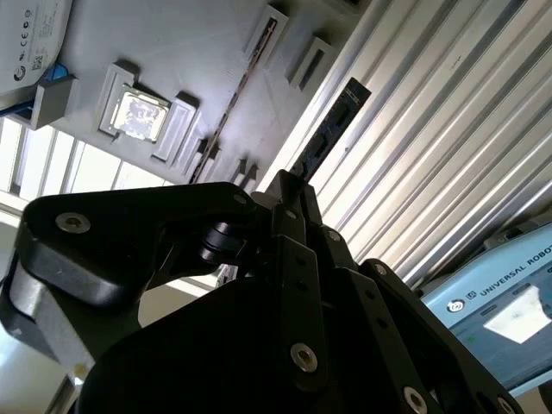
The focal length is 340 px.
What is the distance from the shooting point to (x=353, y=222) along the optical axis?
32.3cm

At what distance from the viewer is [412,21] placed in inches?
9.36

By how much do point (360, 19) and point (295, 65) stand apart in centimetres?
5.4

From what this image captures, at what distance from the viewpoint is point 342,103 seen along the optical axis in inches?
5.37

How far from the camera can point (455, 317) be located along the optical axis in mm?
334

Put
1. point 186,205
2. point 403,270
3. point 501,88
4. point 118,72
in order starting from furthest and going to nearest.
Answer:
1. point 403,270
2. point 501,88
3. point 118,72
4. point 186,205

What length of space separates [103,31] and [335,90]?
17.0 cm

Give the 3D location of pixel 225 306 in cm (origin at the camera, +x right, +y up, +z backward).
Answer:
(-1.1, -2.3, -7.9)

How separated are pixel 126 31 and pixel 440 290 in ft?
1.118

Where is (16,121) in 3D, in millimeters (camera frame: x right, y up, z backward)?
(-173, 57, -226)

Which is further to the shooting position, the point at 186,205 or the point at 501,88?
the point at 501,88

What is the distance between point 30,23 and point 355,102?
0.631ft

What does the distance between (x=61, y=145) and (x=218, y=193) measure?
0.241m

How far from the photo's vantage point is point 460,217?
0.323 m

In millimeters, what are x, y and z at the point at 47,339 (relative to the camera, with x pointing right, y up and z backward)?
(-47, -28, -70)

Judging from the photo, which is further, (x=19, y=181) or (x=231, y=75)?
(x=19, y=181)

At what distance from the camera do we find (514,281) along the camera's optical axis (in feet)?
1.022

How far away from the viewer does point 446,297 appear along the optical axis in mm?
322

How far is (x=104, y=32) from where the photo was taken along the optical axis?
233mm

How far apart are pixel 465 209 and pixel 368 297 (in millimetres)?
277

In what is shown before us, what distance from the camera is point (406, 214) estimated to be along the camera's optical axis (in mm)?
320

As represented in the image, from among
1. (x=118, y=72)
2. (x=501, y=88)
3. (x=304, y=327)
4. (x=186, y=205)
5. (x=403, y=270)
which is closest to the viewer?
(x=304, y=327)

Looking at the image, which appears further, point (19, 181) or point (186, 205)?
point (19, 181)
